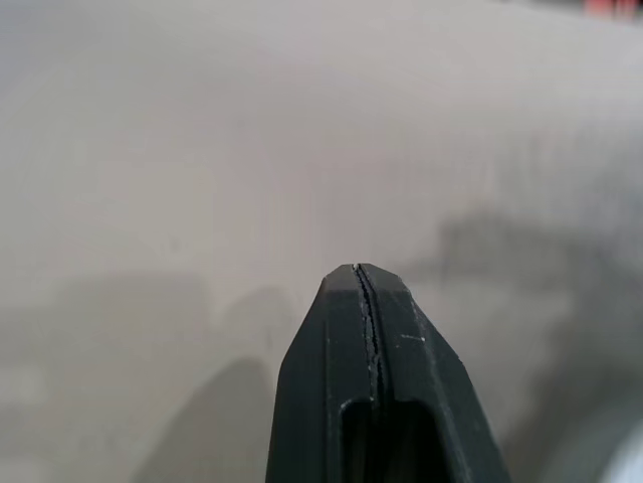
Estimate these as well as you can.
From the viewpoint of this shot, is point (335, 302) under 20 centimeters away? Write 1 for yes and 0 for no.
1
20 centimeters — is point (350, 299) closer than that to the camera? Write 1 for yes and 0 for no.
1
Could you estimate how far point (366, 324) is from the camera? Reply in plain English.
Point (366, 324) sits about 6.9 centimeters away.
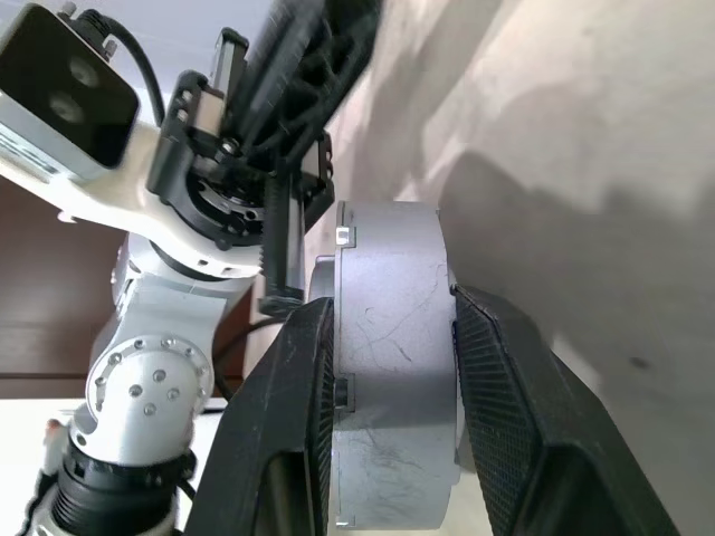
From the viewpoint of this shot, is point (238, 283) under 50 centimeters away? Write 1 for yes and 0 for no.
1
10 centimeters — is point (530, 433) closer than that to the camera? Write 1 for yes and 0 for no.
1
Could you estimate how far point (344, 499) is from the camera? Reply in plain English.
Point (344, 499) sits about 9.5 centimeters away.
